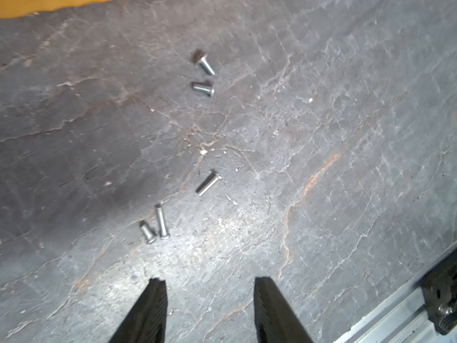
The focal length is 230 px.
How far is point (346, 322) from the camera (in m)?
0.23
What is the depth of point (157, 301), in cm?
8.3
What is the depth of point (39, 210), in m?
0.15
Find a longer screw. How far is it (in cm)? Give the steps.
Location: (159, 207)
Endpoints: (160, 204), (165, 239)
Span in pixels = √((165 − 160)² + (239 − 204)²) = 35 px
True span ≈ 2.5 cm
Distance = focal length × true span ÷ span in pixels = 230 × 2.5 ÷ 35 = 16.4 cm
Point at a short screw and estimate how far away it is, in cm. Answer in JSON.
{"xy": [200, 60], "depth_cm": 17.3}
